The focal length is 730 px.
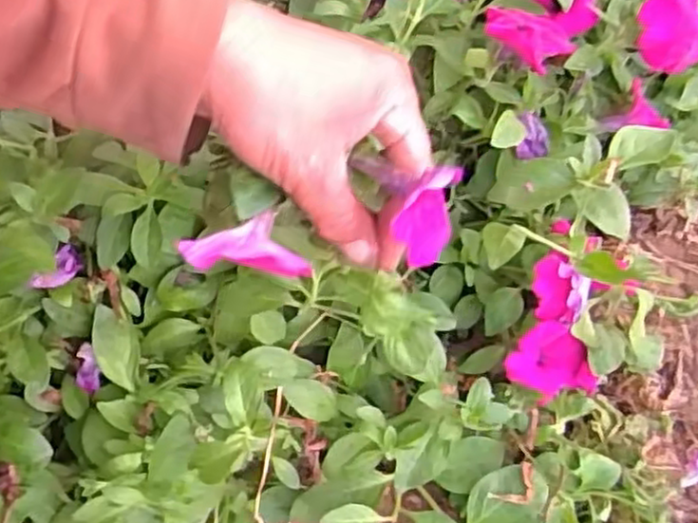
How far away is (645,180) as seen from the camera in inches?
17.70

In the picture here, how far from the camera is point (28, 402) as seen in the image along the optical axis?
0.42 metres

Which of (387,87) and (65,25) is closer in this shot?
(65,25)

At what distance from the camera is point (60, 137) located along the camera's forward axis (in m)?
0.40

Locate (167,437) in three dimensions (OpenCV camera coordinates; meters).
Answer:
(-0.099, 0.096, 0.395)

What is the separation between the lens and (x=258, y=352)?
0.39 m

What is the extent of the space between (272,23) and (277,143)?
4.4cm

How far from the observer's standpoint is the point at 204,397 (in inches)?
16.14

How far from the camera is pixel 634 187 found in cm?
45.3

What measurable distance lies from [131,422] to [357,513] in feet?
0.44

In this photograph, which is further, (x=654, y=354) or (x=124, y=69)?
(x=654, y=354)

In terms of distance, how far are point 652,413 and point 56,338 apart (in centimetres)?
36.6

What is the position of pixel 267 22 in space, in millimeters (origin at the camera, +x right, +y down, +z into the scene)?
(-30, -88, 269)

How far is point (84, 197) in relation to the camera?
37.2cm

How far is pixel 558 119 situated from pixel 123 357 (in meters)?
0.28

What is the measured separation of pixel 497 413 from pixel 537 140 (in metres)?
0.15

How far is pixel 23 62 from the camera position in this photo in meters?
0.27

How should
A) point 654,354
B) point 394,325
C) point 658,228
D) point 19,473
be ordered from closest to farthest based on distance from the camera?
point 394,325, point 19,473, point 654,354, point 658,228

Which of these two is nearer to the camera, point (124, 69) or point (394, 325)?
point (124, 69)

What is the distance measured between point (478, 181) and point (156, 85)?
23.4 cm

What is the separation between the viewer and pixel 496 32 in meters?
0.35

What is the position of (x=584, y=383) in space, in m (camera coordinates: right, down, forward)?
(0.135, 0.070, 0.414)

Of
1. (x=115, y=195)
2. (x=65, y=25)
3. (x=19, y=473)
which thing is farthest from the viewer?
(x=19, y=473)
